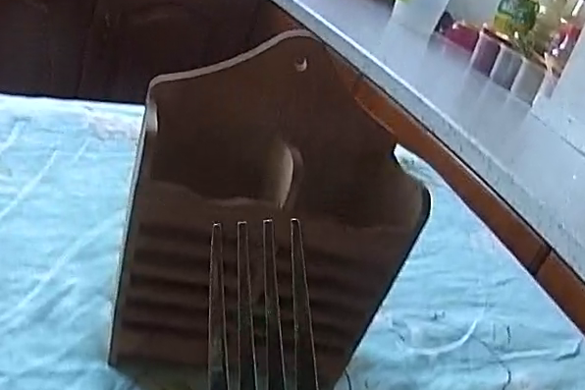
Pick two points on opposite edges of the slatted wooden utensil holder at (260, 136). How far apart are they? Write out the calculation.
Real span: about 14.6 cm
Edge pixels: (132, 187), (421, 227)
Span in pixels = sqrt((421 - 132)^2 + (227 - 187)^2) = 292 px
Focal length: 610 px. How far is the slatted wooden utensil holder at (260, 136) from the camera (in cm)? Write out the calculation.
Depth = focal length * real span / span in pixels = 610 * 14.6 / 292 = 30.5 cm
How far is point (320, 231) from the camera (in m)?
0.297
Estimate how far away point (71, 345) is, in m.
0.332
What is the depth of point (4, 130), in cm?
49.1
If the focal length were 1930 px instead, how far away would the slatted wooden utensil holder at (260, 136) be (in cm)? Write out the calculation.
Depth = focal length * real span / span in pixels = 1930 * 14.6 / 292 = 96.5 cm
